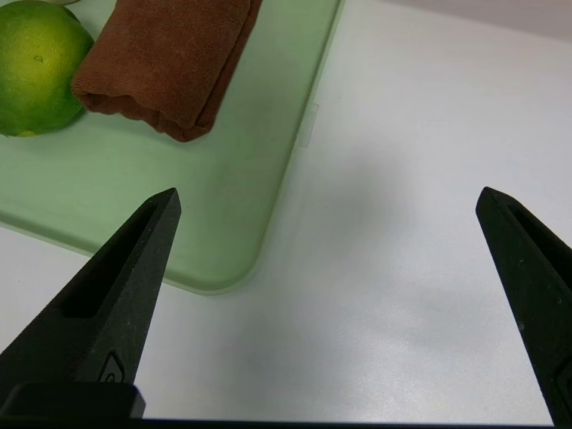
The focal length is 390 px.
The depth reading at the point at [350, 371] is 9.2 inches.
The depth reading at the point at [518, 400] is 8.8 inches.
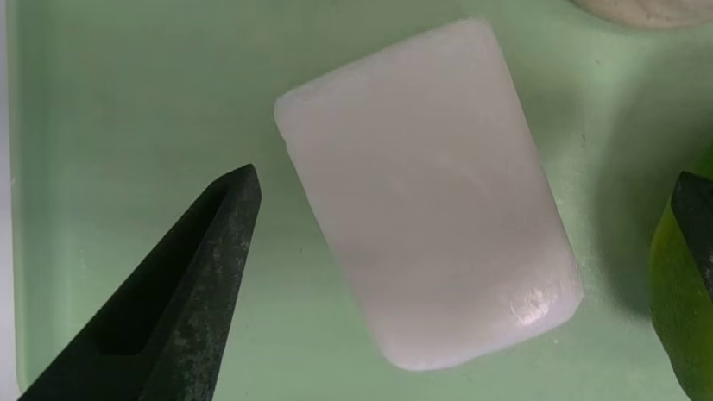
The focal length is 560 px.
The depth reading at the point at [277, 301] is 7.1 inches.
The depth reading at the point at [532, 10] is 6.0 inches.
